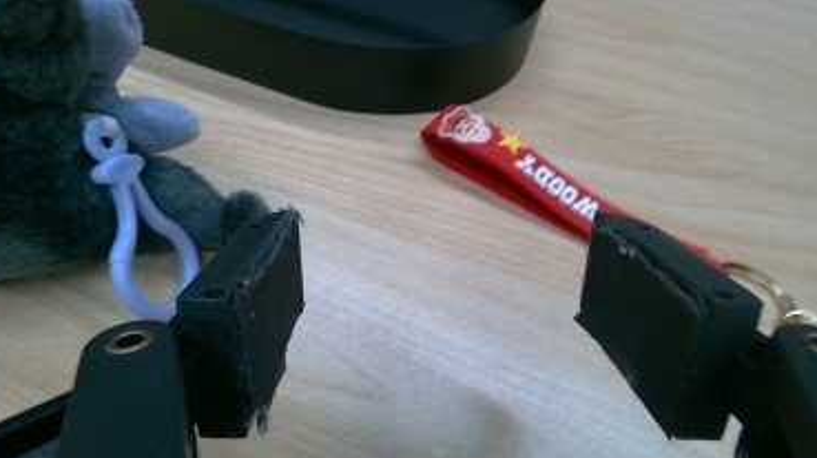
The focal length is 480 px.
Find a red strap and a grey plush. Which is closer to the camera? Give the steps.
Red strap: pixel (523, 173), depth ≈ 16.2 cm
Grey plush: pixel (14, 129), depth ≈ 9.5 cm
Comparison: 9.5 < 16.2
Answer: grey plush
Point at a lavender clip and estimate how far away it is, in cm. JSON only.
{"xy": [127, 229], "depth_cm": 11.5}
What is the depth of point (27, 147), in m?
0.097
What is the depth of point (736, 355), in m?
0.067
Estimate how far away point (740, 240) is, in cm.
16.9
